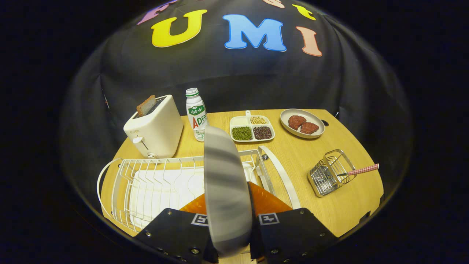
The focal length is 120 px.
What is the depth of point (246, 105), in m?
0.672
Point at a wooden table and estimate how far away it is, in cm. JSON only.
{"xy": [293, 153], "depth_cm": 33.3}
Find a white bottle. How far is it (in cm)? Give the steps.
Pixel: (196, 113)
Endpoints: (187, 116), (206, 113)
Apparent size = √((206 - 187)² + (116 - 113)²) = 19 px
True size ≈ 5.4 cm
Depth = focal length × true size / apparent size = 120 × 5.4 / 19 = 34.1 cm
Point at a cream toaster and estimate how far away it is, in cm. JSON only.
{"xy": [154, 126], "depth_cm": 24.3}
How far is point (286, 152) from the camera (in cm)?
33.9
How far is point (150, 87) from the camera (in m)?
0.475
